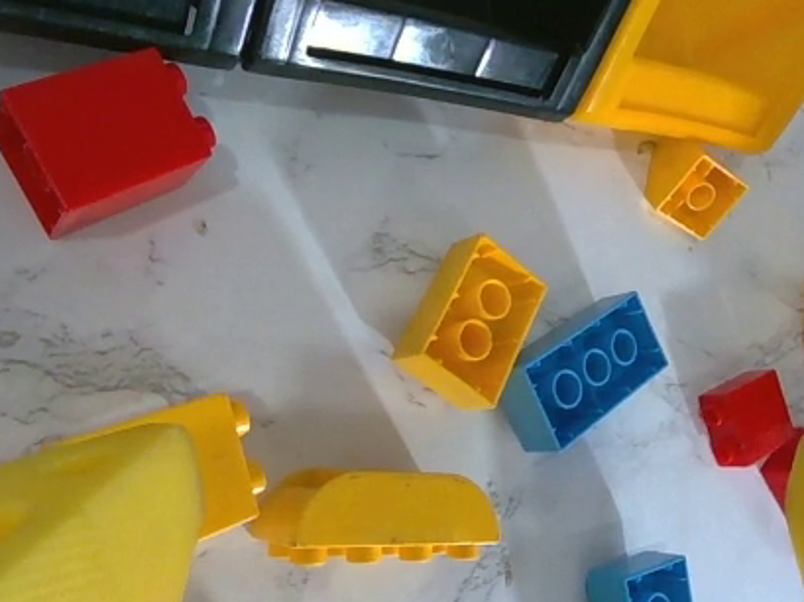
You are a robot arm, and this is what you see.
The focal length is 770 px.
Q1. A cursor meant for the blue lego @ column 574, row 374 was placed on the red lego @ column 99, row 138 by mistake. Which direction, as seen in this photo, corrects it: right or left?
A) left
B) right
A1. B)

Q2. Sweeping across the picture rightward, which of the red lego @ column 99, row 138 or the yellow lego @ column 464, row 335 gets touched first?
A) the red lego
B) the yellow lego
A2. A)

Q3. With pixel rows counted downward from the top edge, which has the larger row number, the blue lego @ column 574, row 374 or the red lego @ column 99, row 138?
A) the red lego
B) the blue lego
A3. B)

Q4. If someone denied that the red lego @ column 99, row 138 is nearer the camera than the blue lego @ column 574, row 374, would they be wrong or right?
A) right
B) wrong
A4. B)

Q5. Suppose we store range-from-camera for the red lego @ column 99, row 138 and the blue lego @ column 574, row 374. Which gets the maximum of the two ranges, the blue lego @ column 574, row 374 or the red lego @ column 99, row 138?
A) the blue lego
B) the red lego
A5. A)

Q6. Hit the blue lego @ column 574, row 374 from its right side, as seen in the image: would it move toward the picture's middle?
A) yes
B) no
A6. A)

